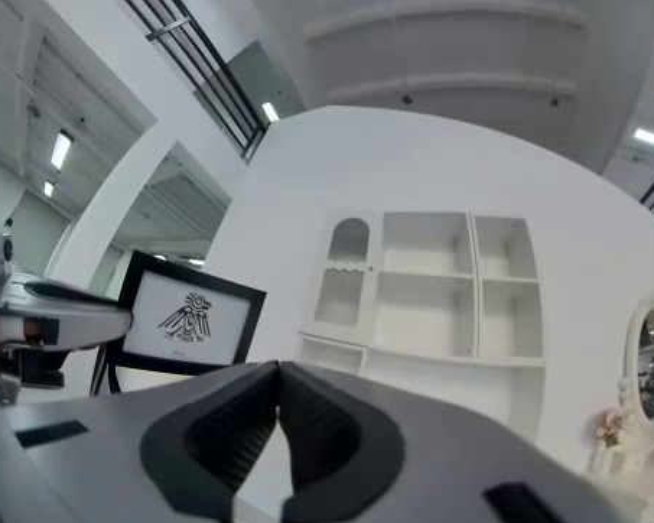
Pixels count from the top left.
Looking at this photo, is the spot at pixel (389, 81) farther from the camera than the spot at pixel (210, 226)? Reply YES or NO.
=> YES.
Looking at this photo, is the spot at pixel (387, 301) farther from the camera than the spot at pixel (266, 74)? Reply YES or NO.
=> NO.
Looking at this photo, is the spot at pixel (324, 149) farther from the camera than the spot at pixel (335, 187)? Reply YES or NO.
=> YES.
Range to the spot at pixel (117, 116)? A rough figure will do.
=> 1.1 m.
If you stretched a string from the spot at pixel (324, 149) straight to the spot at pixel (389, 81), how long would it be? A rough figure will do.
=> 3.2 m.
